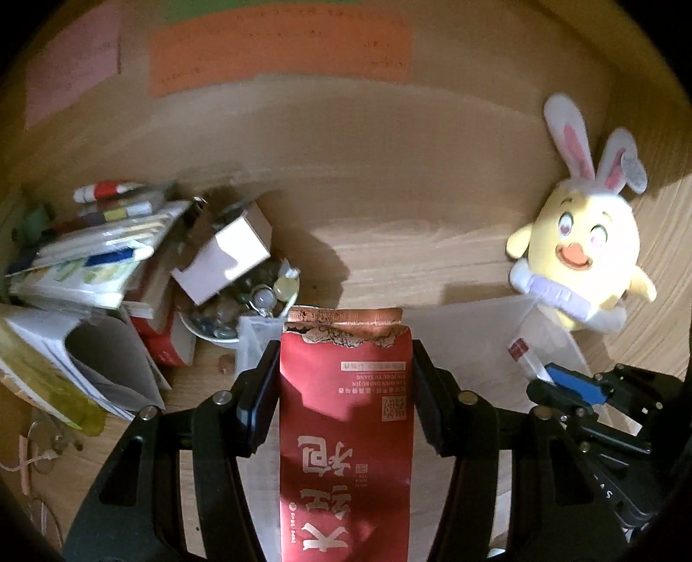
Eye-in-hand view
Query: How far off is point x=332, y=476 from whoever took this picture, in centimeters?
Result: Somewhere near 8cm.
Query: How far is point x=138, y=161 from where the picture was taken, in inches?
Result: I'd say 6in.
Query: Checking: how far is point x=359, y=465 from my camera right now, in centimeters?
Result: The camera is 8cm from point x=359, y=465.
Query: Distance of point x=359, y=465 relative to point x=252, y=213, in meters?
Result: I get 0.18m.
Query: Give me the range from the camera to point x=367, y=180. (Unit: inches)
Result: I'd say 9in.
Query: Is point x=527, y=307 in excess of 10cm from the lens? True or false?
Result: True
